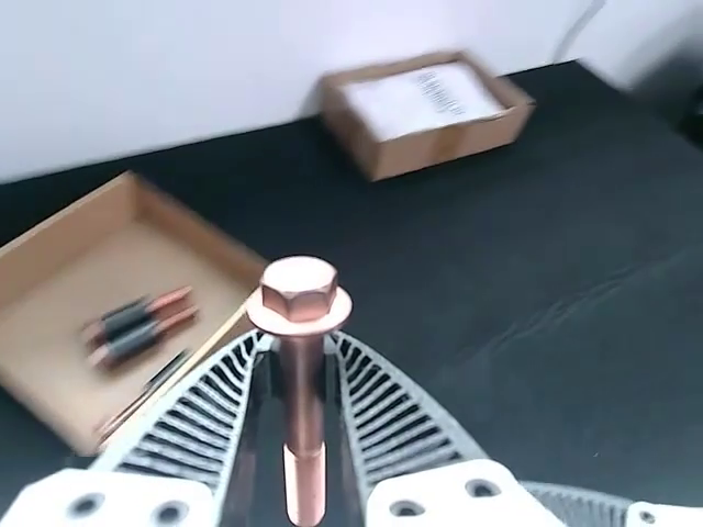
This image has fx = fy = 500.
1. Depth estimate for the copper bolt at (299, 302), please. Answer in centimetres. Just the number.
10.9
2. I need to know if the surface at (438, 293) is closer than 29 centimeters to the camera. Reply YES or NO.
NO
3. Who is nearer to the camera, the surface at (49, 288) or the surface at (250, 49)?
surface at (49, 288)
4. am i right that the surface at (112, 254) is further from camera than the surface at (168, 177)
Reply YES or NO.
NO
5. For this image, determine the depth of the surface at (277, 459). Answer in centimetres. Just the number.
36.8
